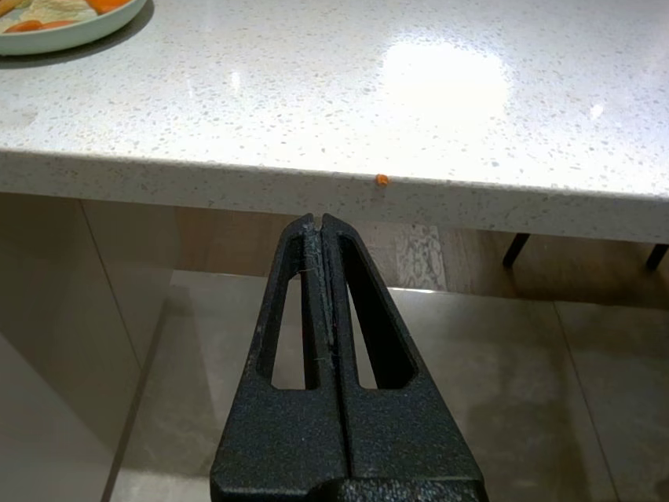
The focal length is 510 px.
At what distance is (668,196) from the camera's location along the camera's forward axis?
0.315 metres

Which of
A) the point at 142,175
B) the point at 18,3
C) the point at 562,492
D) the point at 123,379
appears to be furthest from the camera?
the point at 562,492

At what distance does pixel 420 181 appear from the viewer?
30.6 centimetres

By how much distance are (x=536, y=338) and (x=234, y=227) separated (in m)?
0.865

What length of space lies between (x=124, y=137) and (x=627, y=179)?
1.010 ft

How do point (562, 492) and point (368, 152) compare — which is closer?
point (368, 152)

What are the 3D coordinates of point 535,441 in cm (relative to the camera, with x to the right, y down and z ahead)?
(42.0, 40.6, 112.3)

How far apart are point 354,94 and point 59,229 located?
44.4cm

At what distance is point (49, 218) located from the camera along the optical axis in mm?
580

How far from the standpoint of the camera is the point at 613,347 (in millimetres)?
1323

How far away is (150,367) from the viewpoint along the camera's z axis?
1145 millimetres

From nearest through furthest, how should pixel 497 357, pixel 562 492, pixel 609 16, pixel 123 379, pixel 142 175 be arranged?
pixel 142 175 < pixel 609 16 < pixel 123 379 < pixel 562 492 < pixel 497 357

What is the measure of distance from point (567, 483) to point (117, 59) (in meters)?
1.118

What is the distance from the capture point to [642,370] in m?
1.283

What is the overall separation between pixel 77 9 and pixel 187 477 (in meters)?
0.880

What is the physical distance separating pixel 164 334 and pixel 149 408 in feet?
0.644

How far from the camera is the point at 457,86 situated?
1.271 ft

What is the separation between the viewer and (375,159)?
315 mm

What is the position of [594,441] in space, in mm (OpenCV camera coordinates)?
(547, 407, 1140)

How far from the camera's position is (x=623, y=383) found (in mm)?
1252

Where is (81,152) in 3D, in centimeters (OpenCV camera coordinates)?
(-15.5, -6.1, 29.7)

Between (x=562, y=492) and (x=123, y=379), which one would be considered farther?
(x=562, y=492)

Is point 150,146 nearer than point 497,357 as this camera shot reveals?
Yes
